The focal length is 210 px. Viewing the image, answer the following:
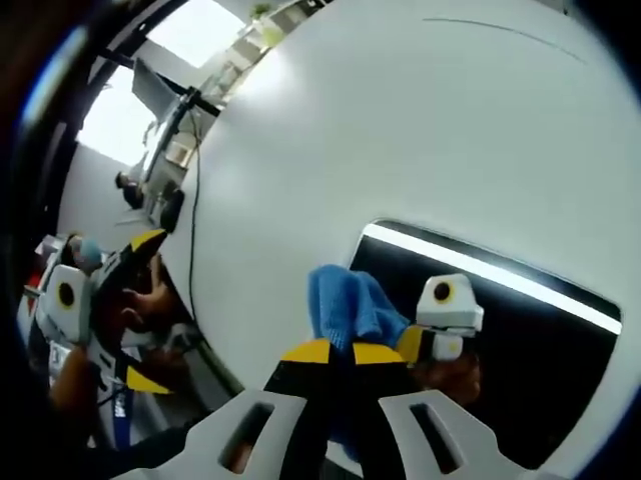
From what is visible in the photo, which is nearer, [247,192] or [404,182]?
[404,182]

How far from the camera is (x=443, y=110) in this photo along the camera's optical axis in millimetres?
134

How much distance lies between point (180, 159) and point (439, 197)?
3.84 meters

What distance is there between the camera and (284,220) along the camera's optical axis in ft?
0.62

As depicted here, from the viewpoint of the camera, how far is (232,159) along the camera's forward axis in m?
0.28

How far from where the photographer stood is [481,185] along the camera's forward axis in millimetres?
112

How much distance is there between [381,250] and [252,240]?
135 millimetres

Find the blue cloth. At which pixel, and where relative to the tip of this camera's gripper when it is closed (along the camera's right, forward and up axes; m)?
[345, 306], offset (-0.005, -0.018, 0.022)

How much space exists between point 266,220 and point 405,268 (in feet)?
0.46

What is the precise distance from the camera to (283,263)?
0.588 ft

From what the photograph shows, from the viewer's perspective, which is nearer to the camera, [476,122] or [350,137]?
[476,122]

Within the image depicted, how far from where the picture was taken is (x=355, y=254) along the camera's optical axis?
5.64 inches

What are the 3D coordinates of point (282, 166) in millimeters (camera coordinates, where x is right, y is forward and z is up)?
(-53, 211, 84)

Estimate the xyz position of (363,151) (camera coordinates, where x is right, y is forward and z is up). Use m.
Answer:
(0.026, 0.165, 0.079)

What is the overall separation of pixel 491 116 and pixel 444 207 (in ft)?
0.32

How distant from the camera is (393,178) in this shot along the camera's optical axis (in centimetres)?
14.6

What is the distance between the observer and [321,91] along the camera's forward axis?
21.7cm

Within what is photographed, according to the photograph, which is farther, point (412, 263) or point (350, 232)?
point (350, 232)
